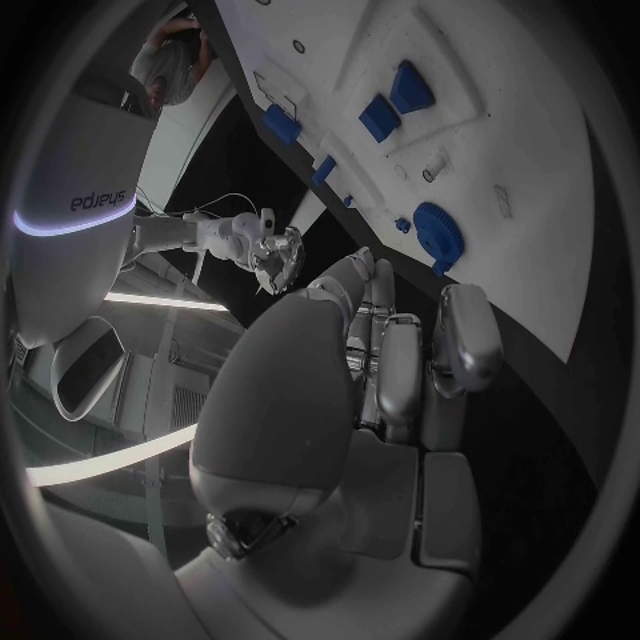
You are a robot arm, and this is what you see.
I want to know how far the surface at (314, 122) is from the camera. 18.8 cm
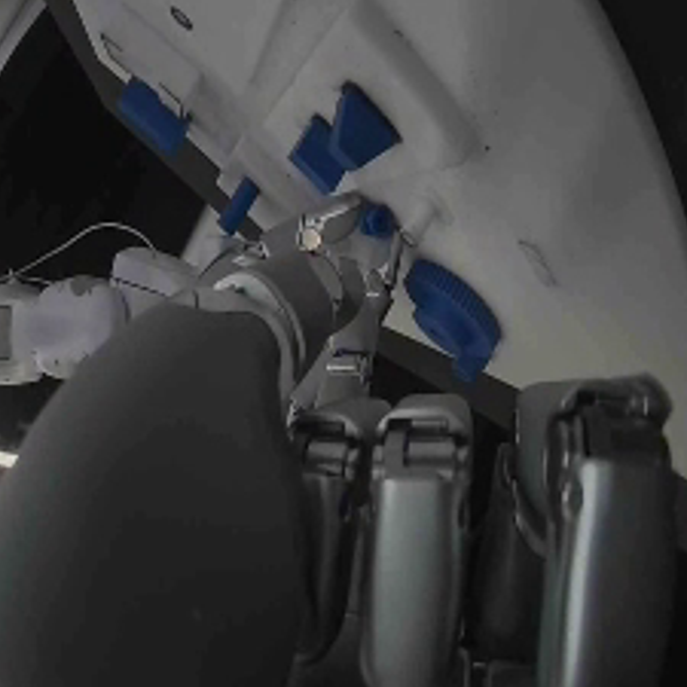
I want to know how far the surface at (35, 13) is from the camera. 106.1 cm
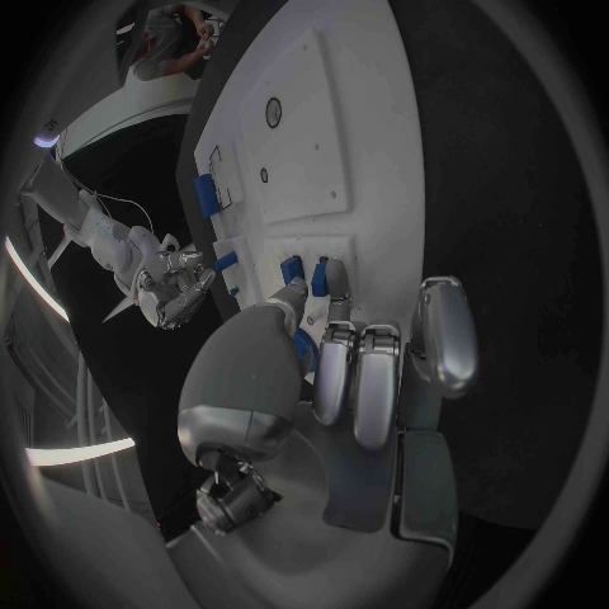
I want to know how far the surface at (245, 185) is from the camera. 19.4 cm
